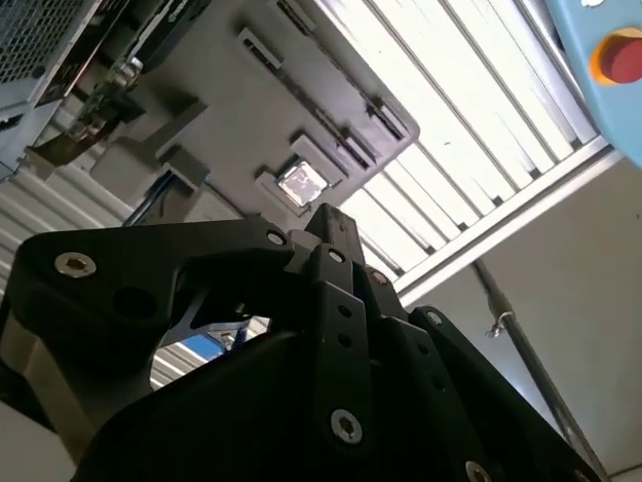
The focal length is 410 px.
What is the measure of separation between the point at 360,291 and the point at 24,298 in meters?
0.078

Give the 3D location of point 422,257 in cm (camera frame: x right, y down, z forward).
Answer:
(10.6, 1.7, 42.2)

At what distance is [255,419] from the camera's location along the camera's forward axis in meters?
0.065

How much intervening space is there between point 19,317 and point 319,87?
296mm

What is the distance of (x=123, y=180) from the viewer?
0.224 meters

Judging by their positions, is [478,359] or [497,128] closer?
[478,359]

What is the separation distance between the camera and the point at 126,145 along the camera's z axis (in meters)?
0.219

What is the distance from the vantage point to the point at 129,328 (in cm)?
6.6

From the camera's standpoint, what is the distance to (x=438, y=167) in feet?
1.215

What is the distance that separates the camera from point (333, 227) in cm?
14.2

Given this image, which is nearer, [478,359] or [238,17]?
[478,359]

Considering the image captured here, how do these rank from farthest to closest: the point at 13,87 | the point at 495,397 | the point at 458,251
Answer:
the point at 458,251, the point at 13,87, the point at 495,397

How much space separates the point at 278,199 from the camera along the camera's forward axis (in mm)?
370

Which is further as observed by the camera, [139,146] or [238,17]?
[238,17]

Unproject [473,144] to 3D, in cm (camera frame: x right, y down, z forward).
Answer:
(13.5, -8.6, 35.9)

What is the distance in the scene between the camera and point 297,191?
0.363 meters

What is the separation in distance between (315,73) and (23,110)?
21.4 cm

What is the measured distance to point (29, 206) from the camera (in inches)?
15.53

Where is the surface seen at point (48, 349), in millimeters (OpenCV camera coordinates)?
(-45, 18, 67)

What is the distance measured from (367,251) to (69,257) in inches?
14.15

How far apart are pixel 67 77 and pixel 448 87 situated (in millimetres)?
300

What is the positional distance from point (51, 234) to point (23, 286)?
0.041ft

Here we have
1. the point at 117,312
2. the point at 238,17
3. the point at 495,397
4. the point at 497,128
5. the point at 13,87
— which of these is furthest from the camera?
the point at 497,128
